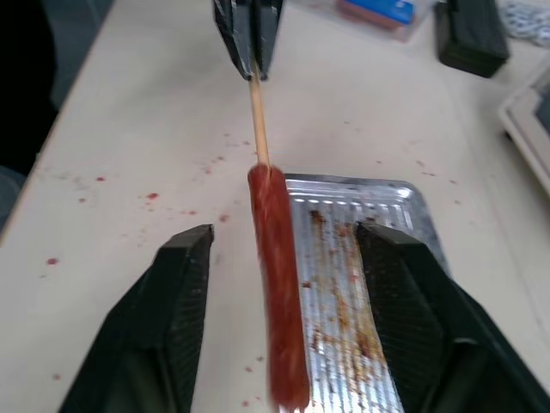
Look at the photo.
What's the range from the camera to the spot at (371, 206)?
About 29.6 cm.
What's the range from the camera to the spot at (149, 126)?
About 30.4 cm.
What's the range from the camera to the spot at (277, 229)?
About 11.0 cm.
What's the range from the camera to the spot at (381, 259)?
About 8.5 cm.
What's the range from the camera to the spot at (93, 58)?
About 33.6 cm.
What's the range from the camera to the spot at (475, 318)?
About 6.2 cm.
